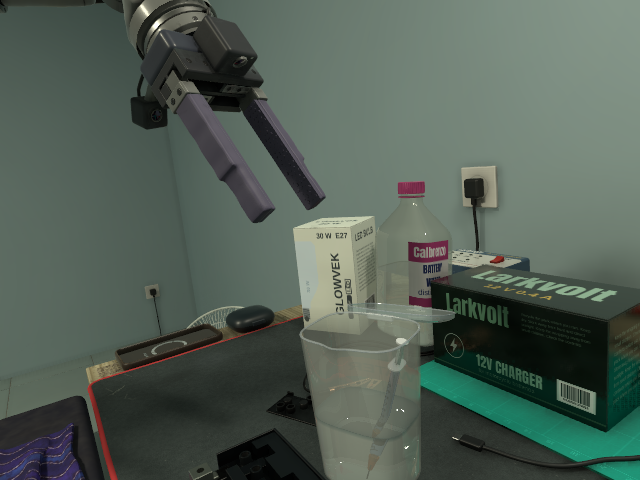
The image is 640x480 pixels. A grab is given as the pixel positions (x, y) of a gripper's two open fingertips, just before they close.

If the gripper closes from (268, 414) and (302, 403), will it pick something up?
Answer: No

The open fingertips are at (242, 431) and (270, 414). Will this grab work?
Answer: No

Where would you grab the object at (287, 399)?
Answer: [[274, 416], [298, 400]]

